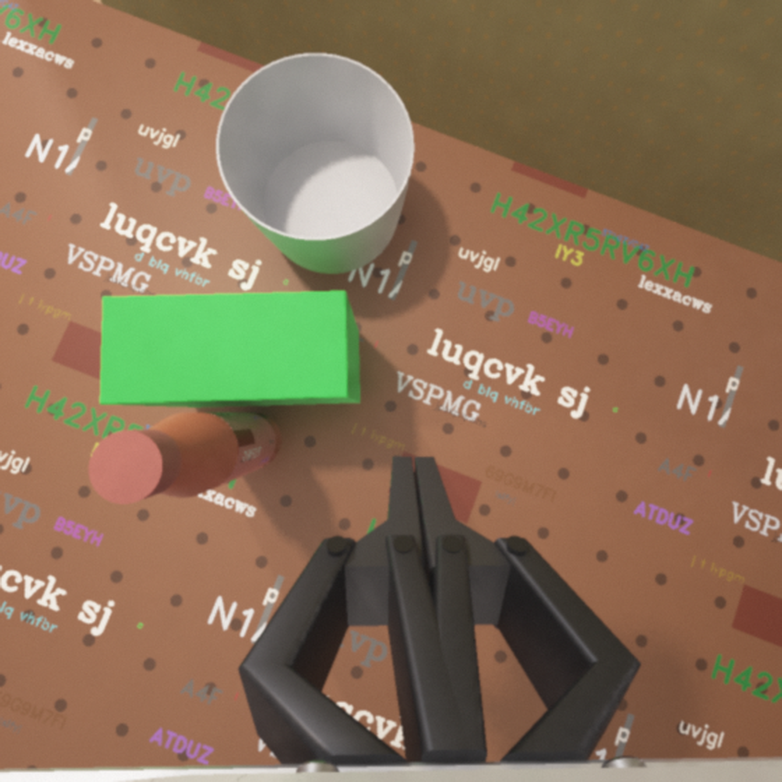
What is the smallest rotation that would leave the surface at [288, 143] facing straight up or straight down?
82 degrees.

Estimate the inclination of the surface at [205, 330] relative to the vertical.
90 degrees.

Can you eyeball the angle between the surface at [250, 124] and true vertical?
5 degrees.

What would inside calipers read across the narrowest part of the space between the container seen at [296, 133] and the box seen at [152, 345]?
4cm.

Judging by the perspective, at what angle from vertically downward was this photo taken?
4 degrees.

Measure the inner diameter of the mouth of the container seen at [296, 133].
13cm.

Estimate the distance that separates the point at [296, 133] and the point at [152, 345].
21cm.

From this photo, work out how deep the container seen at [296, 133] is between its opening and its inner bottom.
6cm.

